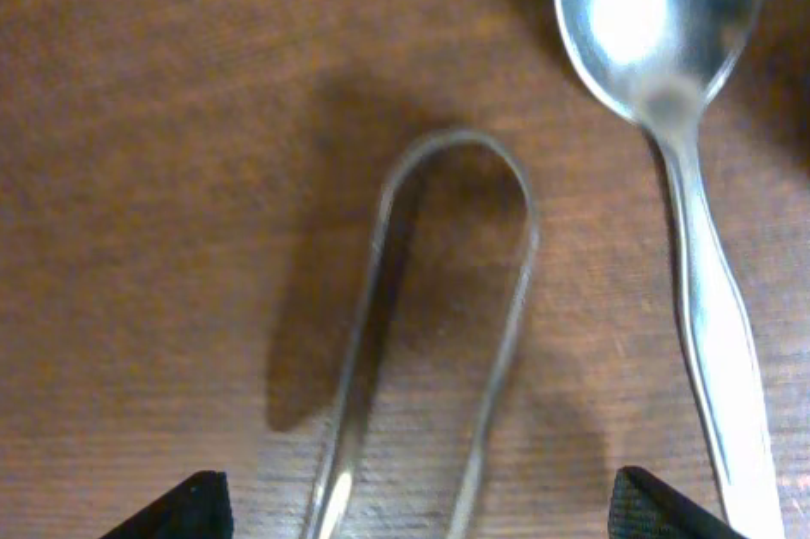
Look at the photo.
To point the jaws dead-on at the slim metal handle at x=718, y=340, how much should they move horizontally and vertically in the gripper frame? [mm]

right by 51 millimeters, then up by 24 millimeters

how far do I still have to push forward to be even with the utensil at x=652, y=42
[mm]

23 millimeters

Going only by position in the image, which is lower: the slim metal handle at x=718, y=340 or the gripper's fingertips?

the gripper's fingertips

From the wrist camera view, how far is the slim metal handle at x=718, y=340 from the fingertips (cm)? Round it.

6 centimeters

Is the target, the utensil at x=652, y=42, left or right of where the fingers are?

right

